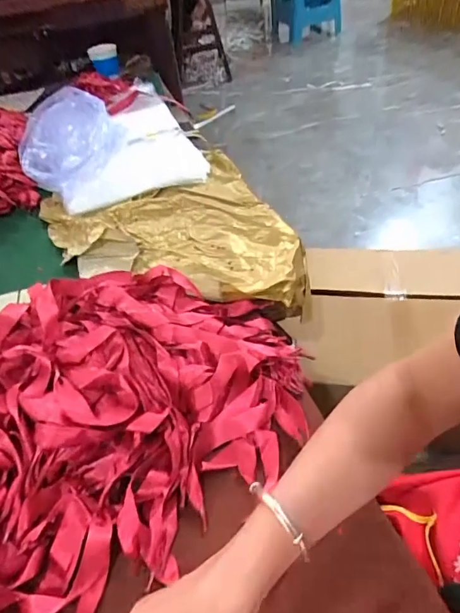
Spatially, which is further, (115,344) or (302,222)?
(302,222)

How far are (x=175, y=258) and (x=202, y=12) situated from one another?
218.4 cm

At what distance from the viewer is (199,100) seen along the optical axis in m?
2.252

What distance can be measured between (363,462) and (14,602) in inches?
11.81

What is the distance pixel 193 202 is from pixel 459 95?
202.8 centimetres

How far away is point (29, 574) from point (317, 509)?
0.821 ft

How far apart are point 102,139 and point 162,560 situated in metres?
0.712

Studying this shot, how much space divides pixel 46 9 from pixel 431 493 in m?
1.310

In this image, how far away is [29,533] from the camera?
14.47 inches

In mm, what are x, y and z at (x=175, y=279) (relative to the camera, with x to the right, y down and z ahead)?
(-67, -34, 524)

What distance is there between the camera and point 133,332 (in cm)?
46.4

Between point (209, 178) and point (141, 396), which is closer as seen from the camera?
point (141, 396)

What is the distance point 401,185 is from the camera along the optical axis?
5.489 ft

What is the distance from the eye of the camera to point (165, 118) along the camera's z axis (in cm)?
90.9

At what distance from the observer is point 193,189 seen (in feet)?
2.438

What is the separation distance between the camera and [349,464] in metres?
0.301

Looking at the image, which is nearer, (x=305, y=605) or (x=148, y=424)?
(x=305, y=605)

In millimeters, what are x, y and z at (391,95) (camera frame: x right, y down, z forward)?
(894, -1170, 2364)

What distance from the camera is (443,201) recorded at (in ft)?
5.163

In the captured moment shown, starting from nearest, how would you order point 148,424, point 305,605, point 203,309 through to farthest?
point 305,605, point 148,424, point 203,309

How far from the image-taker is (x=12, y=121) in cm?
87.7

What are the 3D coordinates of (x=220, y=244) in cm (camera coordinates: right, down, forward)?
(-1.5, -9.2, 63.4)

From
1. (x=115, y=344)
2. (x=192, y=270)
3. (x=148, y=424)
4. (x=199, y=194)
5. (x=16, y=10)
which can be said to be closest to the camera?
(x=148, y=424)
